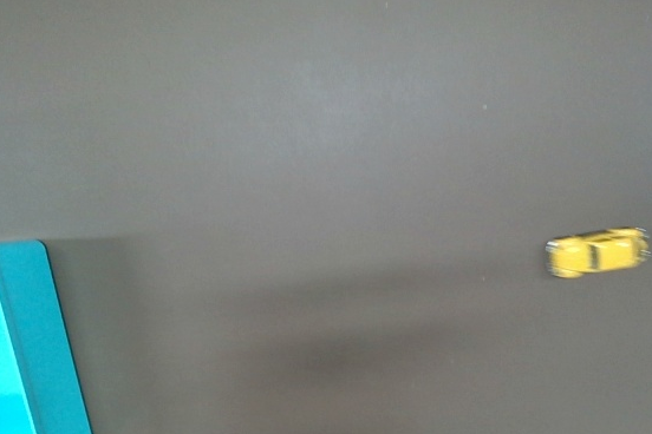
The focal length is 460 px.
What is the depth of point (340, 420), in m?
0.60
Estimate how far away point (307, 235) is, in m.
0.55
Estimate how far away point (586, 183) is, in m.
0.53
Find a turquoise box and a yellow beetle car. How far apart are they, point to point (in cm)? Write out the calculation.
Turquoise box: at (31, 416), depth ≈ 48.4 cm
Yellow beetle car: at (621, 248), depth ≈ 53.3 cm
Offset in the image plane ≈ 68.5 cm
Depth offset = 53.3 - 48.4 = 4.9 cm
Total distance = sqrt(offset in the image plane^2 + depth offset^2) = sqrt(68.5^2 + 4.9^2) = 68.7 cm
